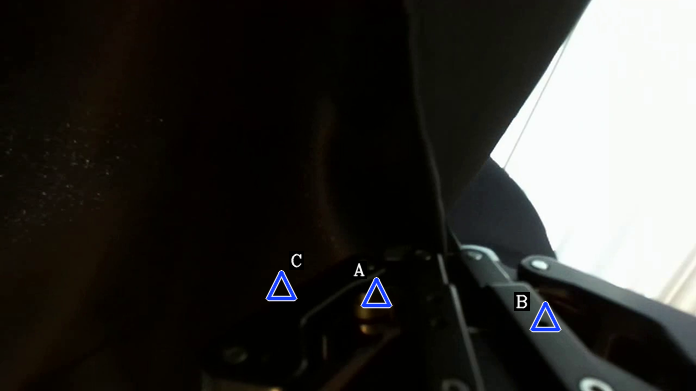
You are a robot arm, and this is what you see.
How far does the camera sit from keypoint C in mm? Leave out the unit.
161
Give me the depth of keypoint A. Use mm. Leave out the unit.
120
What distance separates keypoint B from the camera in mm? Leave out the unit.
91
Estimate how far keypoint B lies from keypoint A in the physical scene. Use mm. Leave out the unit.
47
